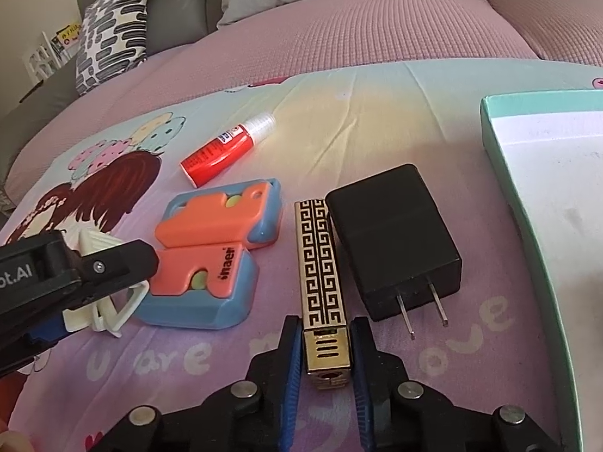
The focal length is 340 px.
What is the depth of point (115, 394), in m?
0.133
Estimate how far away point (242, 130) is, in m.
0.222
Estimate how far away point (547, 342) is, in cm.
9.7
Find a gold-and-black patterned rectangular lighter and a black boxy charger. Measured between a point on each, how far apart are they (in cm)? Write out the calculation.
Gold-and-black patterned rectangular lighter: at (323, 316), depth ≈ 11.7 cm
Black boxy charger: at (393, 235), depth ≈ 11.9 cm
Offset in the image plane ≈ 3.8 cm
Depth offset = 11.9 - 11.7 = 0.2 cm
Total distance = √(offset in the image plane² + depth offset²) = √(3.8² + 0.2²) = 3.8 cm
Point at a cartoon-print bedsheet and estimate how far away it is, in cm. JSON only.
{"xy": [348, 125], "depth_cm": 21.4}
